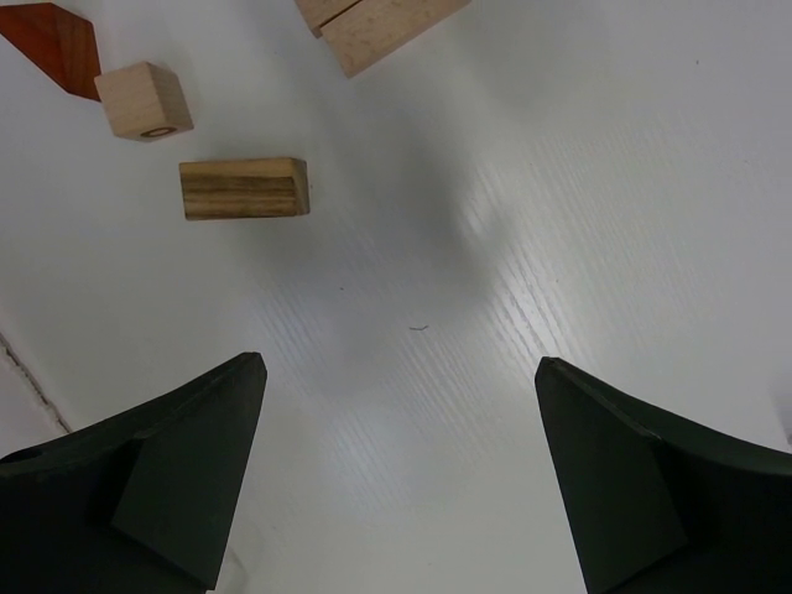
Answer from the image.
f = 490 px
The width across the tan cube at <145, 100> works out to 1.6 inches.
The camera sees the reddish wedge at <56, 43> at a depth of 9.4 inches.
